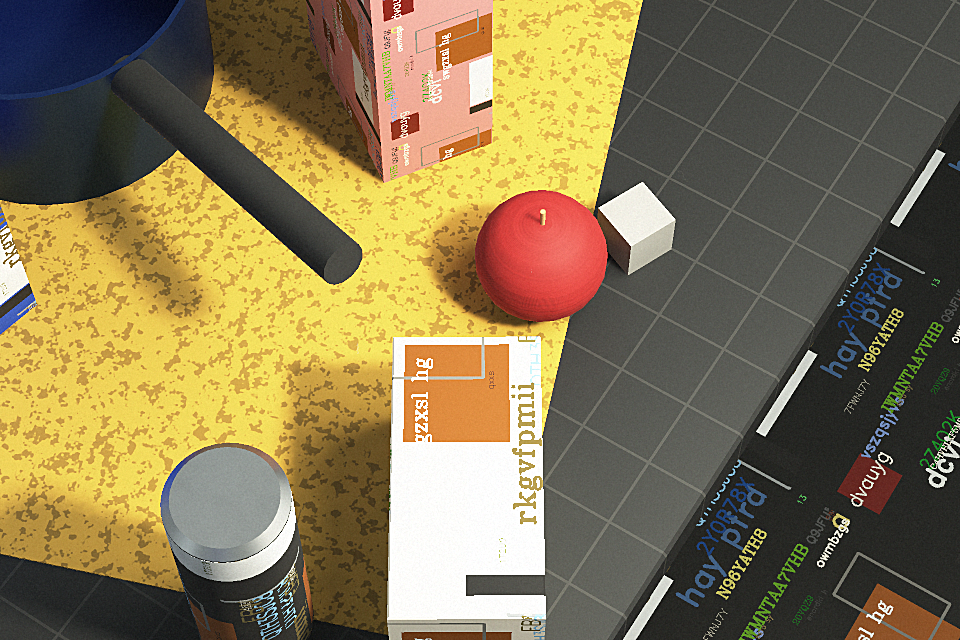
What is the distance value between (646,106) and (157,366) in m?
0.292

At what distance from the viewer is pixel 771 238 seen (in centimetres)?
105.6

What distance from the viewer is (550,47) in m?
1.116

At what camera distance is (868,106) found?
1.097m

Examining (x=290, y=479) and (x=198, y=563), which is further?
(x=290, y=479)

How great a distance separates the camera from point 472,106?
104.8cm

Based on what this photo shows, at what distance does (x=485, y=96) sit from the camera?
3.430ft

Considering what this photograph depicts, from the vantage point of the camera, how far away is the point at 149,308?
3.396 feet

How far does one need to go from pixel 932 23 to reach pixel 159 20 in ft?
1.370

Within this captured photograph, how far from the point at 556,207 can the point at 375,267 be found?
0.350 ft

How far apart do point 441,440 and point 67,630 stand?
0.650 ft

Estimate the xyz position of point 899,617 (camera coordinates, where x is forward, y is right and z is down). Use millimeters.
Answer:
(1954, 394, 280)

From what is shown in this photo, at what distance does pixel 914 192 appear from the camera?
7.194ft

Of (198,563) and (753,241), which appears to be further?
(753,241)

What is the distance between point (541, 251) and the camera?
0.984 m

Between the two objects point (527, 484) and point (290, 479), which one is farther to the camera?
point (290, 479)

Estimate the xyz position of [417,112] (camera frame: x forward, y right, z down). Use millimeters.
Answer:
(1032, -31, -103)
